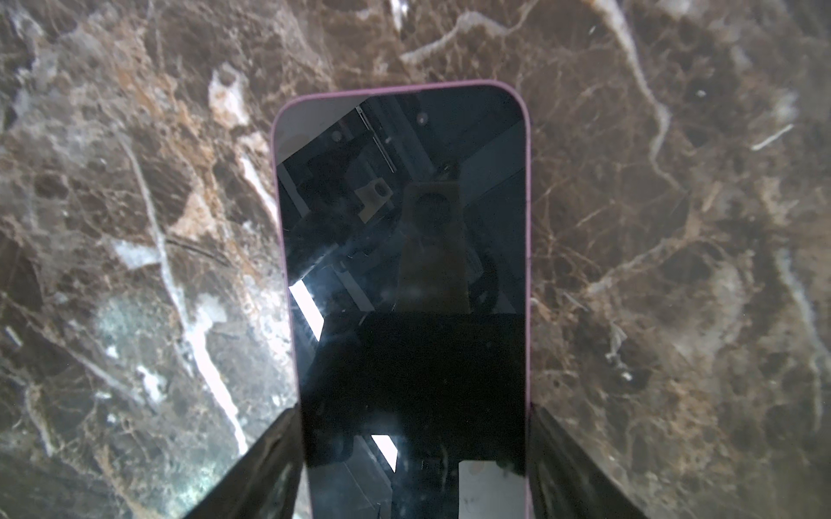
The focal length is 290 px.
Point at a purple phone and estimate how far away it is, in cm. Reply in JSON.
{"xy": [402, 168], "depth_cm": 8.6}
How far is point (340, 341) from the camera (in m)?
0.092
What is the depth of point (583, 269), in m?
0.092
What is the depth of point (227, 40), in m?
0.086
